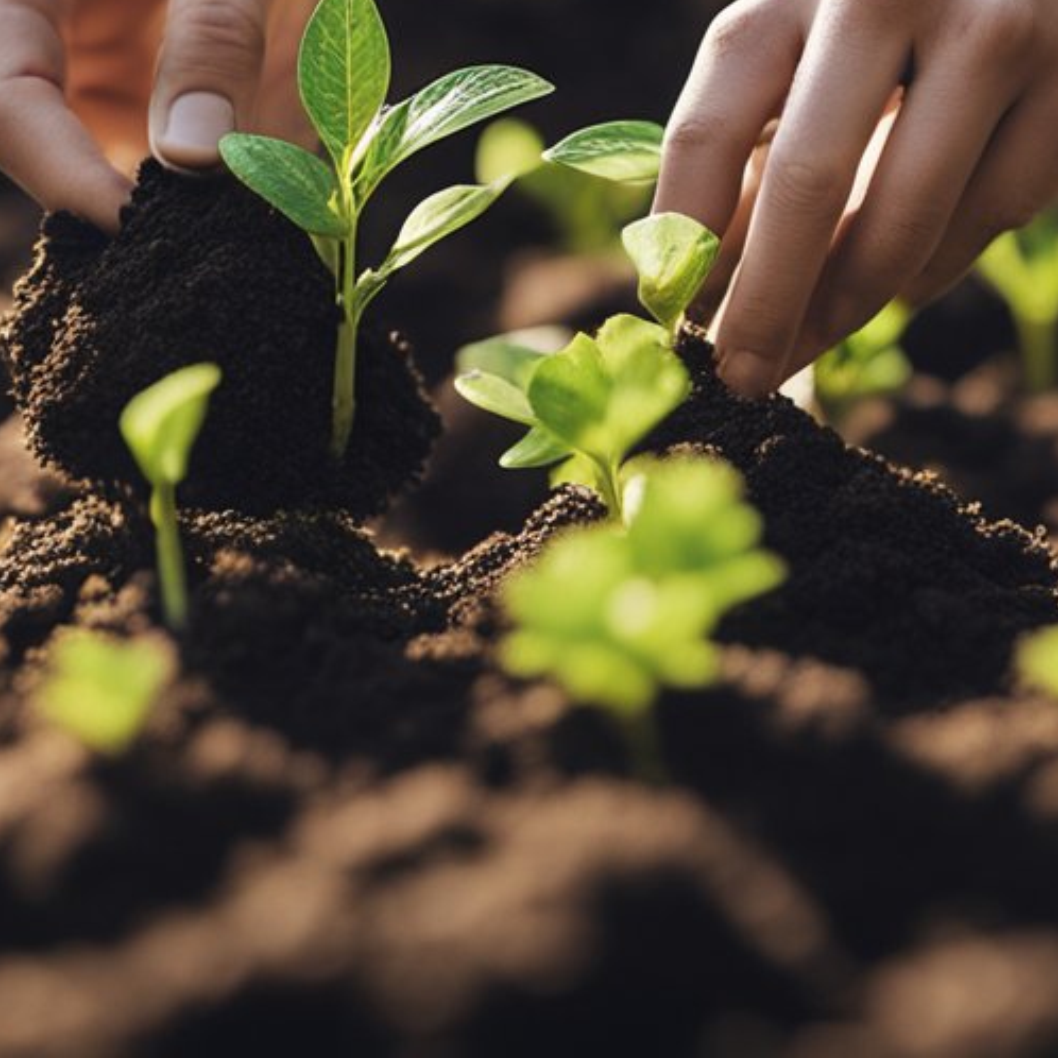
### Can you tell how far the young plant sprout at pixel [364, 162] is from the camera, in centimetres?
75.4cm, roughly.

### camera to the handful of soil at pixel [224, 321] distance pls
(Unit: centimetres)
Estimated at 76.4cm.

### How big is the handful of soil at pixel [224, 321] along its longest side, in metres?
Probably 0.098m.

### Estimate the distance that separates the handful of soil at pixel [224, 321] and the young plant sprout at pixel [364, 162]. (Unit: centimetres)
It comes to 4.8cm.

